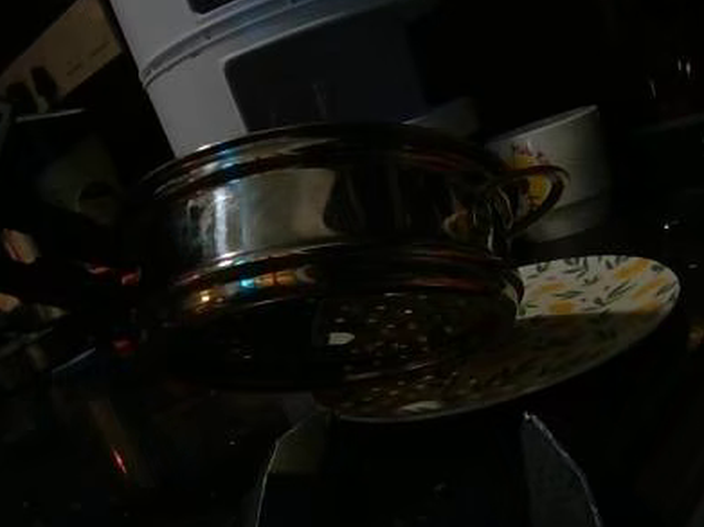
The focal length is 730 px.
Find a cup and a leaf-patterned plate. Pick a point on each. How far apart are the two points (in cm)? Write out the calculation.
Cup: pixel (568, 141), depth: about 50.5 cm
Leaf-patterned plate: pixel (587, 306), depth: about 36.7 cm
Gap across the image: about 12.3 cm
Depth gap = 50.5 - 36.7 = 13.8 cm
Straight-line distance = sqrt(gap across the image^2 + depth gap^2) = sqrt(12.3^2 + 13.8^2) = 18.5 cm
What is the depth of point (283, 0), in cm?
46.1
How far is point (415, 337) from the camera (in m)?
0.313
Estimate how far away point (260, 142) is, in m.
0.239
